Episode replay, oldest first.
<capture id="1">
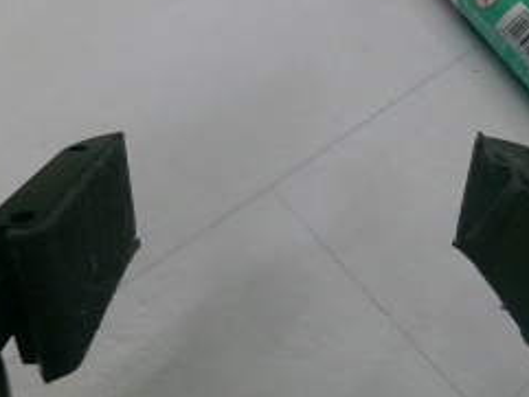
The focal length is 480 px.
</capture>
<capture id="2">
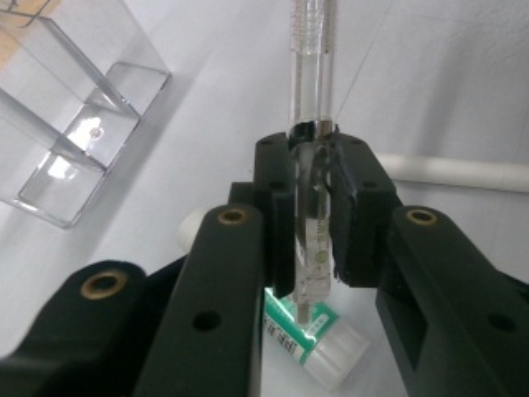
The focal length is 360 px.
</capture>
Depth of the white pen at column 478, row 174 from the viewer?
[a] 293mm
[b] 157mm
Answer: [b] 157mm
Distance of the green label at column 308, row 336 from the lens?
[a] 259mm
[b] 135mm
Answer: [b] 135mm
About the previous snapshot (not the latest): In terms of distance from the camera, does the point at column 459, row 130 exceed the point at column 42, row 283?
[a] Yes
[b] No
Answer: [a] Yes
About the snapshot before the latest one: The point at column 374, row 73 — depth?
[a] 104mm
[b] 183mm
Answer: [b] 183mm
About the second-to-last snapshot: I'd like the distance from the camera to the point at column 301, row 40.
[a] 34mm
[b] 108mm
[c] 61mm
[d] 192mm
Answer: [d] 192mm
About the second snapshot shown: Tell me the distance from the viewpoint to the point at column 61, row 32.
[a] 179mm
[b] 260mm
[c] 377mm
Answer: [a] 179mm
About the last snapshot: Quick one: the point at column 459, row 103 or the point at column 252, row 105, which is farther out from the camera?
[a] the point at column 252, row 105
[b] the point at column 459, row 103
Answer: [a] the point at column 252, row 105
